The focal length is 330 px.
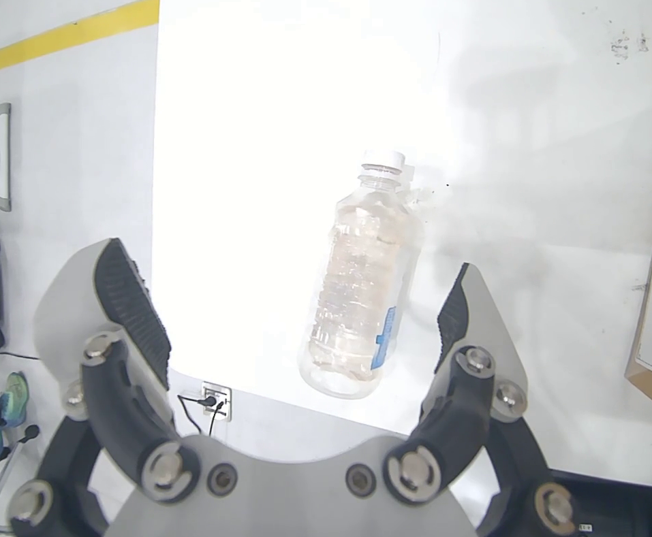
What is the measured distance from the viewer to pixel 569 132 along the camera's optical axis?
233 mm

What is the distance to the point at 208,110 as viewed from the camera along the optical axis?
30.5 centimetres

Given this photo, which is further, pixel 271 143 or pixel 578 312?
pixel 271 143

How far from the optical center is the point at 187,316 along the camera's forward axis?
0.342m

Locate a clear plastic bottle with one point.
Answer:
(366, 288)

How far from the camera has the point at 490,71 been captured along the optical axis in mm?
240

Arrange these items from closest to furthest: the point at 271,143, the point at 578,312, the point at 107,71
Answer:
the point at 578,312
the point at 271,143
the point at 107,71

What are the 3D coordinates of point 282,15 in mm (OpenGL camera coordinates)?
(-38, 230, -275)

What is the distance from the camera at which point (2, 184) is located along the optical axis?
1.232 meters

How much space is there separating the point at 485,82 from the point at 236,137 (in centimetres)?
21.5

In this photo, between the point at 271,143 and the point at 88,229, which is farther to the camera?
the point at 88,229

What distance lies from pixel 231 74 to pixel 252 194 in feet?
0.391

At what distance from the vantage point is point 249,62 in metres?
0.288

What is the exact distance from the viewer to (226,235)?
316 mm

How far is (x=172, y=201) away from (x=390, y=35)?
10.13 inches

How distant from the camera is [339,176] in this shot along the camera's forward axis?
279 millimetres

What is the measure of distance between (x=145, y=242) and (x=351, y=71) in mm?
1056

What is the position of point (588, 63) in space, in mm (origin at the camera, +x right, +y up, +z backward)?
(186, 143, -223)
